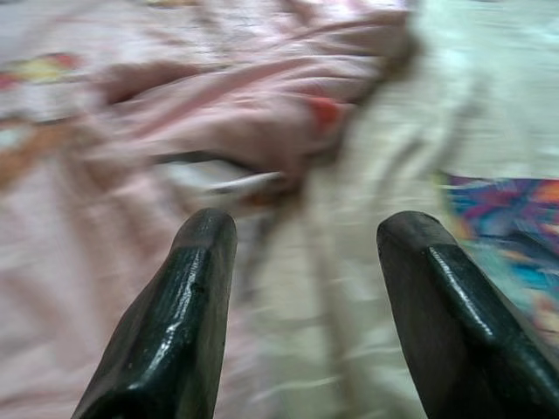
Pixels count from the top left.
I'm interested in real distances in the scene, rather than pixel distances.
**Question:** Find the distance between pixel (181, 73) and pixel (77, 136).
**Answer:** 152 mm

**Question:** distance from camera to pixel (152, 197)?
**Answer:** 268 mm

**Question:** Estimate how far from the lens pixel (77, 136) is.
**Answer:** 296 mm

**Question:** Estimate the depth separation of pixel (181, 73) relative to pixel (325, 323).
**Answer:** 136 mm

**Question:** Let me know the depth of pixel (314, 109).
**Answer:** 350 mm

